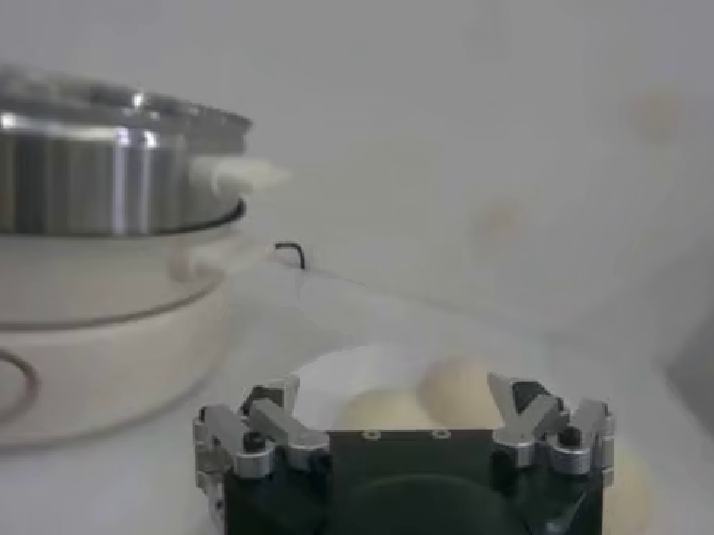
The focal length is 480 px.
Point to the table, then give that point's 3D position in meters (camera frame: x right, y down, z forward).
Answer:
(122,481), at (-0.146, 0.134, 0.300)

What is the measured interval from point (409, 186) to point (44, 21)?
2.106ft

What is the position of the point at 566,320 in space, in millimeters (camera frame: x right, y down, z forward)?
(300, 76, 673)

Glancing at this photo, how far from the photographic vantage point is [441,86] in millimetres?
659

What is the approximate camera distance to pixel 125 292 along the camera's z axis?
313 millimetres

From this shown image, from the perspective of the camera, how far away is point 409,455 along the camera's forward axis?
0.493ft

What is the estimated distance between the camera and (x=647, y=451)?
1.555 ft

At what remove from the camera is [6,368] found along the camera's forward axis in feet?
0.95

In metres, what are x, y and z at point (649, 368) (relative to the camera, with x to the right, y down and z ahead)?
(0.418, 0.144, 0.664)

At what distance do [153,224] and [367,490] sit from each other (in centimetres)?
23.1

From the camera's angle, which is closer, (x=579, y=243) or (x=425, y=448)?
(x=425, y=448)

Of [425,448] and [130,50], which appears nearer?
[425,448]

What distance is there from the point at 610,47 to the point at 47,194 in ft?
2.04

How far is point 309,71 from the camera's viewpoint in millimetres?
705

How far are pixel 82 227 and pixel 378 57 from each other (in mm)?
517

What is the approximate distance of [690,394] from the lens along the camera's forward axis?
0.63 meters

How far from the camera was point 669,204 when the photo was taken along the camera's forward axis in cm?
60.3
